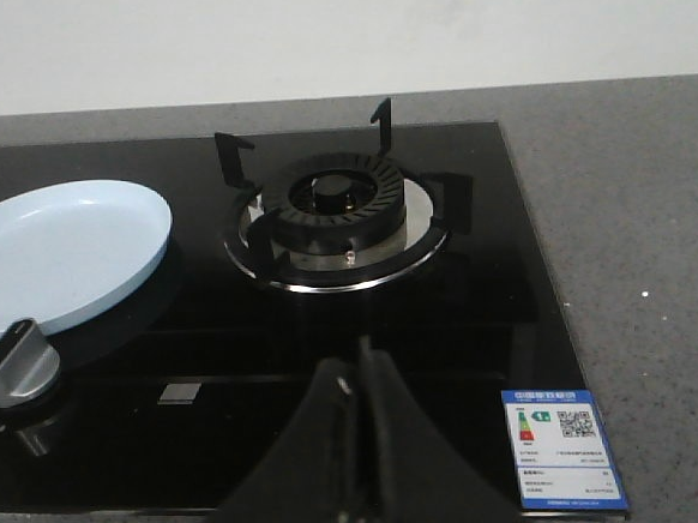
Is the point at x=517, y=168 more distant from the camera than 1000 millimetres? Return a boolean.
False
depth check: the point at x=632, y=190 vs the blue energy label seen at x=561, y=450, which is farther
The point at x=632, y=190 is further.
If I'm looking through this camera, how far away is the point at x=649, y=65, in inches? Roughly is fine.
Roughly 26 inches.
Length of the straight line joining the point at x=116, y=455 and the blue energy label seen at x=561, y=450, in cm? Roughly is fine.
roughly 22 centimetres
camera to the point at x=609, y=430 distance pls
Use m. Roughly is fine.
Close to 0.31 metres.
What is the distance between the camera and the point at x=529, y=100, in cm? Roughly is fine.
The point at x=529, y=100 sits about 63 centimetres away.
